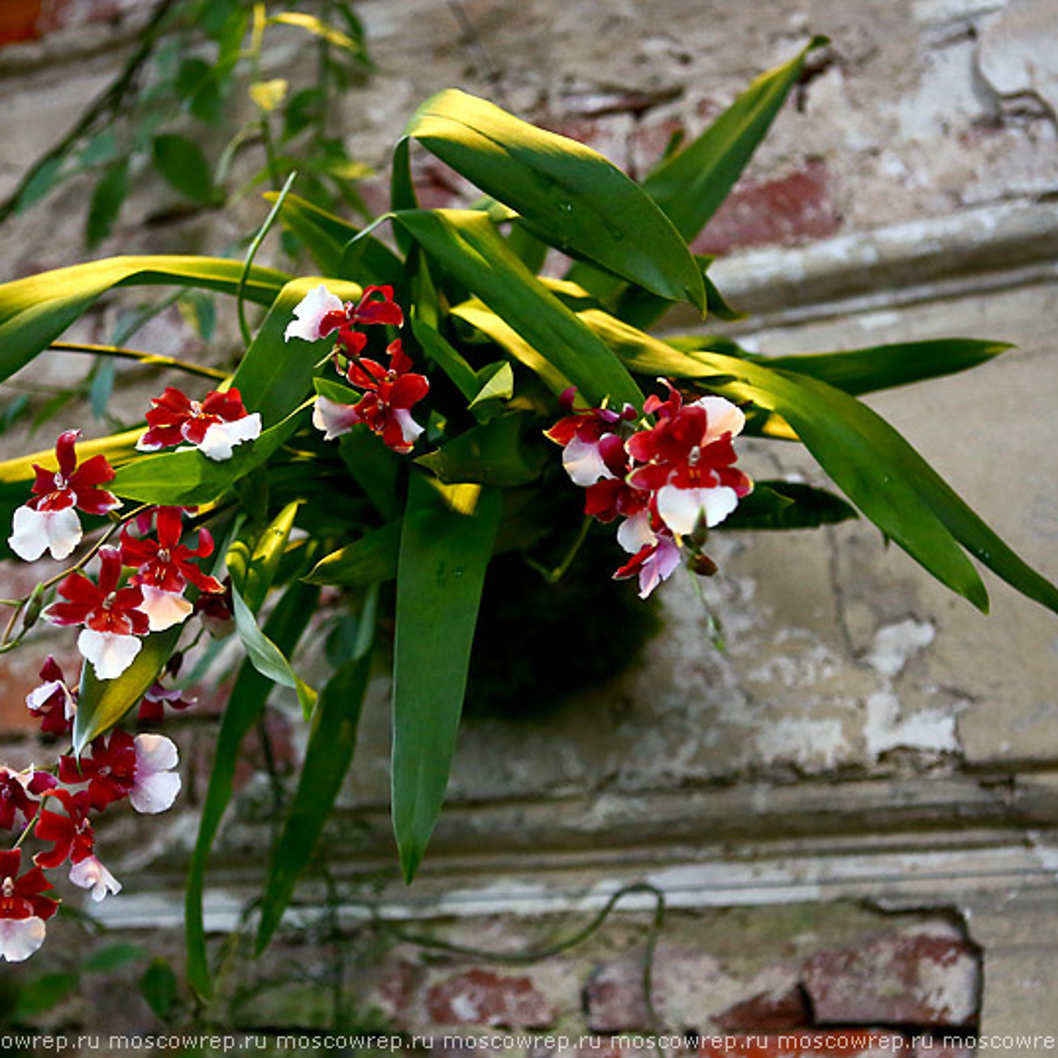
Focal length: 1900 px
> What's the camera depth reading for the green foliage located at (368, 484)? Use millimetres. No need to be exact.
approximately 1018 mm
> What is the depth value of the red brick located at (897, 980)? Use millimetres. No need to be exact.
approximately 1147 mm
